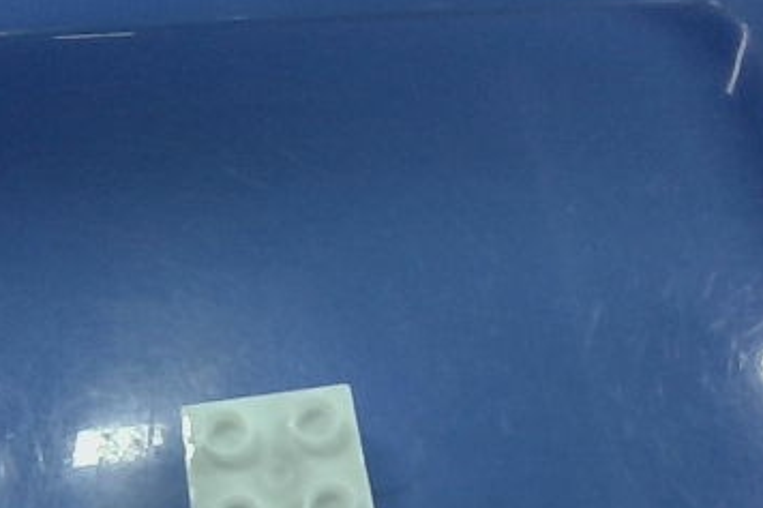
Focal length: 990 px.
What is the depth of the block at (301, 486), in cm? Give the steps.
Physical span ≈ 3.1 cm
Opposite edges: (192, 503), (367, 477)
Span in the image = √((367 - 192)² + (503 - 477)²) = 177 px
Depth = focal length × physical span / span in the image = 990 × 3.1 / 177 = 17.3 cm
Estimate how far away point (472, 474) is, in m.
0.198
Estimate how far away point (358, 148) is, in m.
0.230
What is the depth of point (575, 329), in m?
0.212
